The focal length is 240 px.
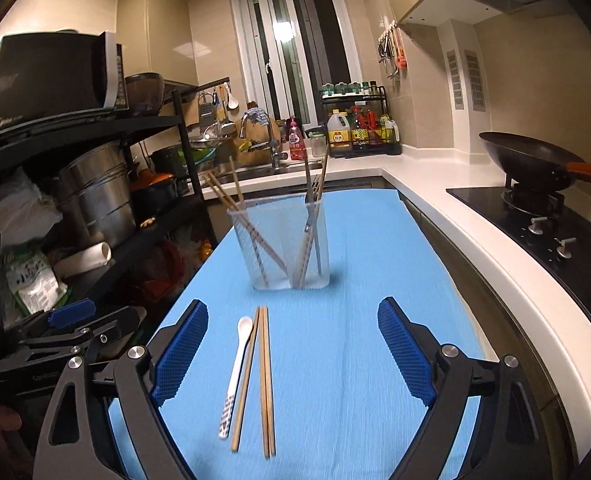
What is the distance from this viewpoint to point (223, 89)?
51.50 inches

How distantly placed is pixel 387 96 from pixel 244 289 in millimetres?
1364

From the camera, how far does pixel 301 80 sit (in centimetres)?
135.9

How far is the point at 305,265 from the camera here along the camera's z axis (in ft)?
1.313

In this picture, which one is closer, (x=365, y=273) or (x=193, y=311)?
(x=193, y=311)

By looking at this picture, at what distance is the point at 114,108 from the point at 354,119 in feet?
3.920

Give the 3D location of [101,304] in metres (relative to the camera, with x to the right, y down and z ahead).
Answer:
(-0.738, 0.247, 0.684)

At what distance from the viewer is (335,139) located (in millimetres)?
1270

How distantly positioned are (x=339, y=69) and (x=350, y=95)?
1.019ft

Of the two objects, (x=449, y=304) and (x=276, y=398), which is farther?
(x=449, y=304)

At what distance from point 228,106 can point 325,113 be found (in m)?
0.620

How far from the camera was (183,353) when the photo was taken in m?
0.082

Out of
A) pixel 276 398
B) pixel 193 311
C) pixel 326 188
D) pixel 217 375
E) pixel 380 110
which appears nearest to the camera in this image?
pixel 193 311

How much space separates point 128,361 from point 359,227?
1.853 ft

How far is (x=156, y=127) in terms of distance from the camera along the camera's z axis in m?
0.742

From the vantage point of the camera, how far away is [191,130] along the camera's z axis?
4.732ft

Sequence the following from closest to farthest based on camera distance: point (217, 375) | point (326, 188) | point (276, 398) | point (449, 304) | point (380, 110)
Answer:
point (276, 398), point (217, 375), point (449, 304), point (326, 188), point (380, 110)

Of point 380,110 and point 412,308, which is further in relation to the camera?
point 380,110

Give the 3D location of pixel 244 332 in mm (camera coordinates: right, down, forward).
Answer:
(-73, 133, 328)

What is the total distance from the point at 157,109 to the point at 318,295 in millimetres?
895

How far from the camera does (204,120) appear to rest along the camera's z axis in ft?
4.583

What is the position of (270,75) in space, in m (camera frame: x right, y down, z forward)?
(-0.164, -1.114, 1.364)

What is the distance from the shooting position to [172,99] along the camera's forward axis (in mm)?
817
